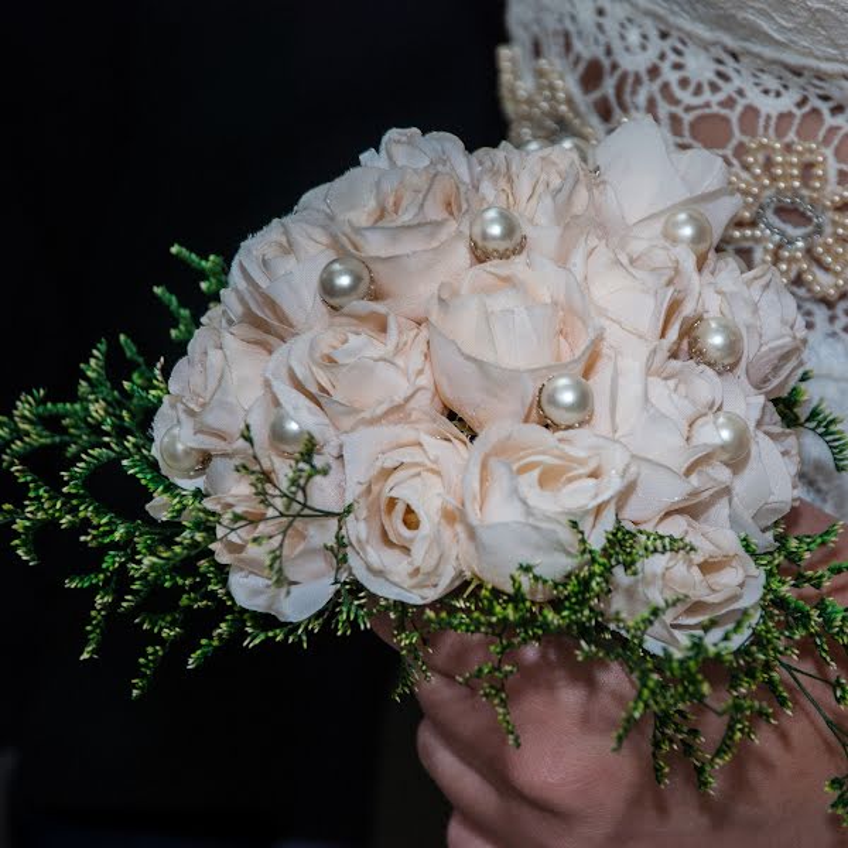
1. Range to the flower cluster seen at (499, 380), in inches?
12.8in
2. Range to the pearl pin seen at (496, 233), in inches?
13.6in
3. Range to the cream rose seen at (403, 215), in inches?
13.7in
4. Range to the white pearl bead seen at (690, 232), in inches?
14.4in
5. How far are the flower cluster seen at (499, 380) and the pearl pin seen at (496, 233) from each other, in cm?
4.0cm
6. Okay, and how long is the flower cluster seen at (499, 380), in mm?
139mm
